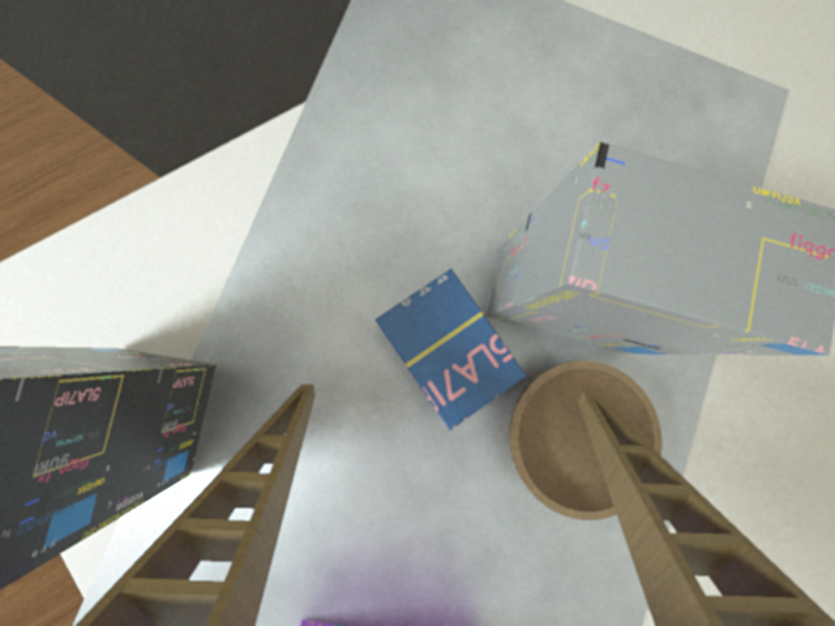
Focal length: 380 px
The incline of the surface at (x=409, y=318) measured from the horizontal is 0°.
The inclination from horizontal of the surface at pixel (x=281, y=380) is 0°.
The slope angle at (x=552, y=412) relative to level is 0°.
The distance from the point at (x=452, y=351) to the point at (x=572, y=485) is 4 inches.
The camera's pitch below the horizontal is 83°.
